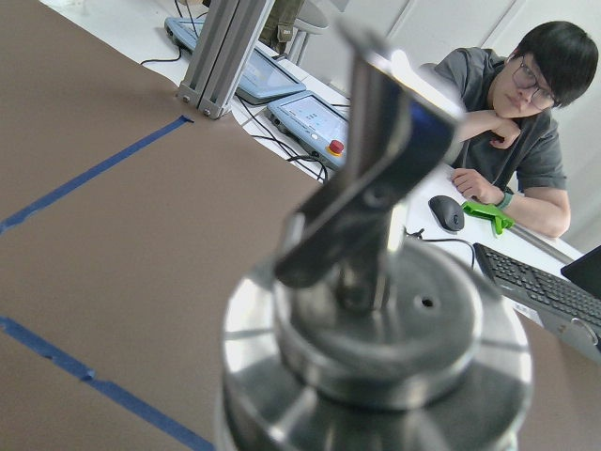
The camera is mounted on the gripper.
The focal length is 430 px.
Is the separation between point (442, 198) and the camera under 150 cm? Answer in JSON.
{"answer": true}
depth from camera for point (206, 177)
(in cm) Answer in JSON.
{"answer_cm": 50.1}
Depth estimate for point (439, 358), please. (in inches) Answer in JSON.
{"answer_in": 4.4}
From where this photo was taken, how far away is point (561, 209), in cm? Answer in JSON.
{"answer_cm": 118.9}
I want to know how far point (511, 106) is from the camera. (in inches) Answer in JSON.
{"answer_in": 43.7}
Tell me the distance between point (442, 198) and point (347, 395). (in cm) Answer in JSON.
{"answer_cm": 92.7}
